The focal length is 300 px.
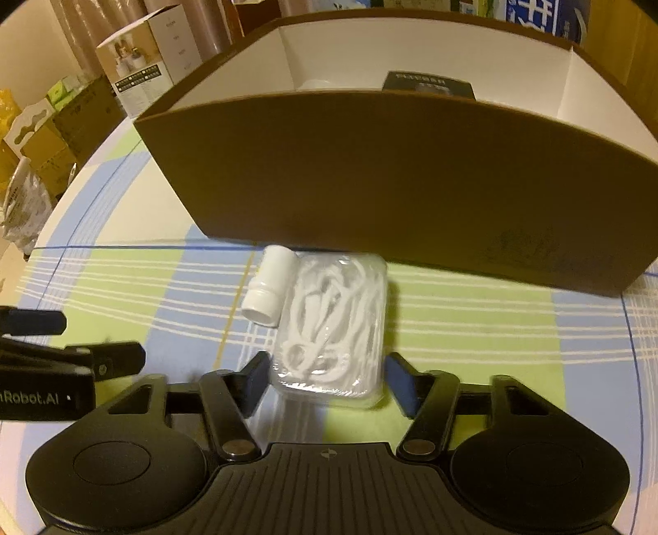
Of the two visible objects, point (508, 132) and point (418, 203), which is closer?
point (508, 132)

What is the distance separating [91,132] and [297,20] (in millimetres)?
1079

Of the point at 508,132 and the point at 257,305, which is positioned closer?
the point at 508,132

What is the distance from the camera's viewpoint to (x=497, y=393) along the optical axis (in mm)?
75

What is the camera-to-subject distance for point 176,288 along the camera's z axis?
0.225 meters

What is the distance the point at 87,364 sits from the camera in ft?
0.330

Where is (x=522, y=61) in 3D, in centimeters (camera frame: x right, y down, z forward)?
(21.0, -24.2, 21.6)

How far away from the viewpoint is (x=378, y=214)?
167mm

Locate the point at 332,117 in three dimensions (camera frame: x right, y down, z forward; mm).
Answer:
(2, -72, 119)

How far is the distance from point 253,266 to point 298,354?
3.58 inches

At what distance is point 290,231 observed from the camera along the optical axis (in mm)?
203

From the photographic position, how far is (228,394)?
8.2 centimetres

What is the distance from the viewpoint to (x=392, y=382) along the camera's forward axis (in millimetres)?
118

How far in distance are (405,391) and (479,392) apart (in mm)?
29

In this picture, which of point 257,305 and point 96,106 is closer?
point 257,305

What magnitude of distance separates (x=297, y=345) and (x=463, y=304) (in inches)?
4.18

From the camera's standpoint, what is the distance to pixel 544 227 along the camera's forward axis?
134mm
